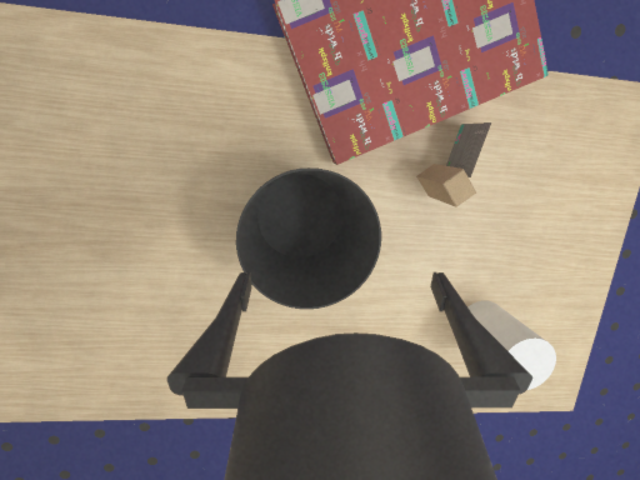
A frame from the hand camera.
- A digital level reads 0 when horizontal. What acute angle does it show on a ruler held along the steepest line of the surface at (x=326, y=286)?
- 84°
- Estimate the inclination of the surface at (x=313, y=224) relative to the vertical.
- 90°
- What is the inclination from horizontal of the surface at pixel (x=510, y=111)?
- 0°
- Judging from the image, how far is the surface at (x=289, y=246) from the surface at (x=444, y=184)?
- 6 inches
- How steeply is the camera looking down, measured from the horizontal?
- 73°
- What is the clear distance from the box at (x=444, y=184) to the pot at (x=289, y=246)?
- 3 inches
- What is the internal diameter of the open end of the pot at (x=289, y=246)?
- 4 inches
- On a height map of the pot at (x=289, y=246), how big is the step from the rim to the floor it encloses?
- 3 inches
